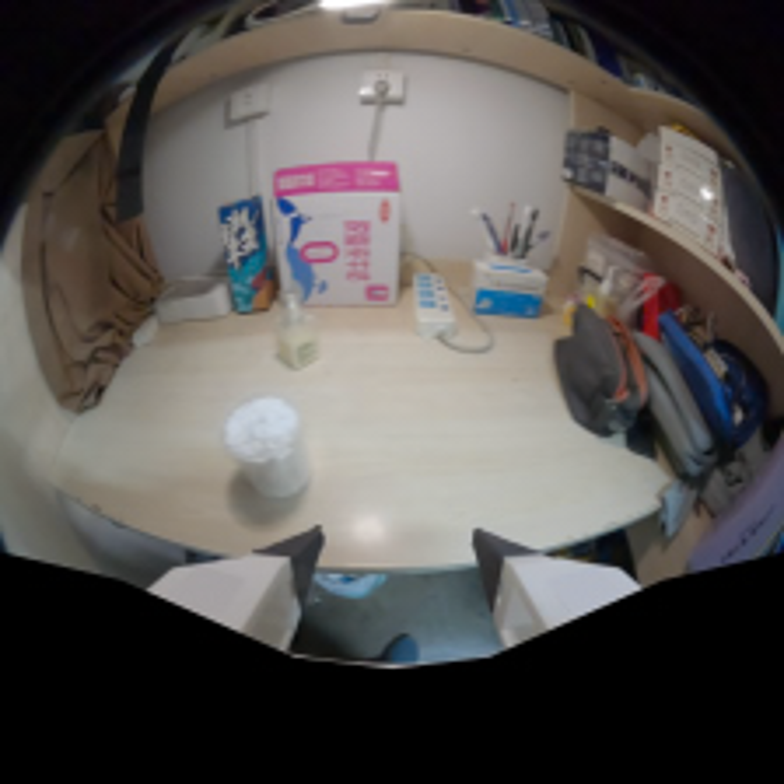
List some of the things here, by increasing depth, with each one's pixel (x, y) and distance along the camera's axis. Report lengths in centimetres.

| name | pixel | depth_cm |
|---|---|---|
| gray pouch | [603, 390] | 32.5 |
| small glass bottle | [295, 330] | 39.5 |
| blue carton | [243, 225] | 43.2 |
| white box | [337, 225] | 45.9 |
| white power strip | [435, 316] | 49.0 |
| white box | [194, 295] | 51.7 |
| blue and white box | [509, 288] | 52.8 |

